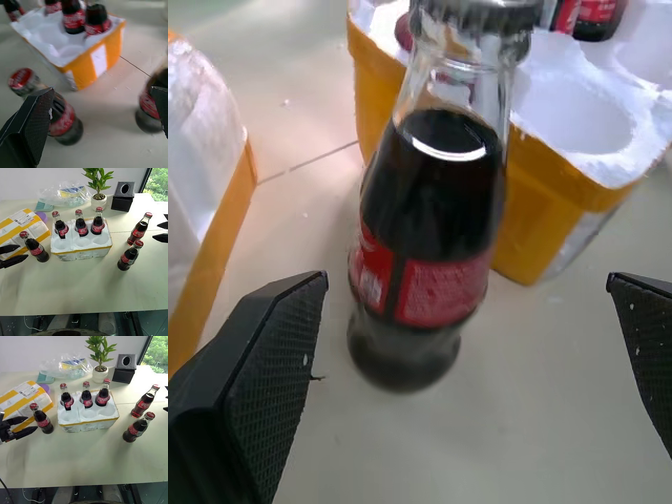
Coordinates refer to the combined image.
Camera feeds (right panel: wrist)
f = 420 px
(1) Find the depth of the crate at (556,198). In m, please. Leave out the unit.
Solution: 0.185
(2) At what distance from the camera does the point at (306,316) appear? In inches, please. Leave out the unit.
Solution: 3.6
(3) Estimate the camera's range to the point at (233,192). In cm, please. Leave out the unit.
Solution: 23.4
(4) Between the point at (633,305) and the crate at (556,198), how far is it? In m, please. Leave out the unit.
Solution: 0.100
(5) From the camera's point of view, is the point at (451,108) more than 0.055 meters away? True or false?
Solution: true
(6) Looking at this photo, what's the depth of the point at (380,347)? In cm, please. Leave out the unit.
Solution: 18.0
